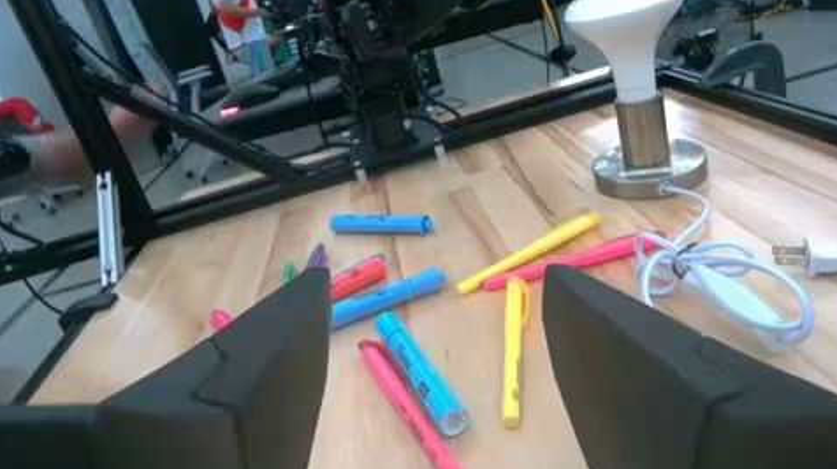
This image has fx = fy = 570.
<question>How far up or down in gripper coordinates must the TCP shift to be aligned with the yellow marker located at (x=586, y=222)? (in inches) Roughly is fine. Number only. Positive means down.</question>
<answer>+5</answer>
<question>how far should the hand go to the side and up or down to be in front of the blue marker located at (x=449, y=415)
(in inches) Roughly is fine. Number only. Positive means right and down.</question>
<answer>(+1, +7)</answer>
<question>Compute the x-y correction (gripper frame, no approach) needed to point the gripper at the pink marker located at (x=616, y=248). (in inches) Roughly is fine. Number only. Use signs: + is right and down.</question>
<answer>(+6, +5)</answer>
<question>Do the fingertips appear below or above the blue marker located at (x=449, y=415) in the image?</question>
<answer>above</answer>
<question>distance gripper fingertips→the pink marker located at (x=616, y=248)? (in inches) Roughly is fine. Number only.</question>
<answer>14</answer>
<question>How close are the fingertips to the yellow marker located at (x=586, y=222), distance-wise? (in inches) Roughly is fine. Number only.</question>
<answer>15</answer>
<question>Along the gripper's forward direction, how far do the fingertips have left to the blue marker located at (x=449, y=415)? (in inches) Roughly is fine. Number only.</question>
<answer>6</answer>
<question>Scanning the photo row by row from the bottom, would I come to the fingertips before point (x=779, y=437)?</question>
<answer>no</answer>
